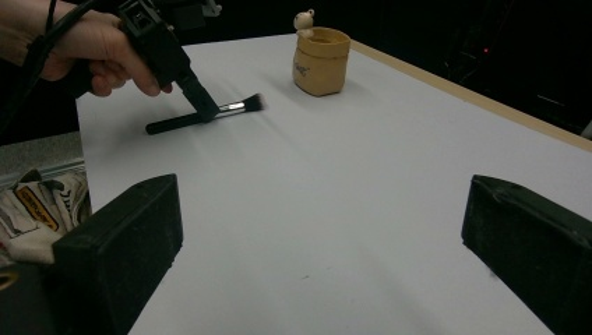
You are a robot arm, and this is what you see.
Find the distance between the cup at (320,60) and the spot at pixel (207,265). 305 mm
Give the 3D distance separating the spot at pixel (522,120) and the spot at pixel (228,126). Somewhere around 413 mm.
Does the spot at pixel (493,224) or the cup at (320,60) sit farther from the camera? The cup at (320,60) is the farther one.
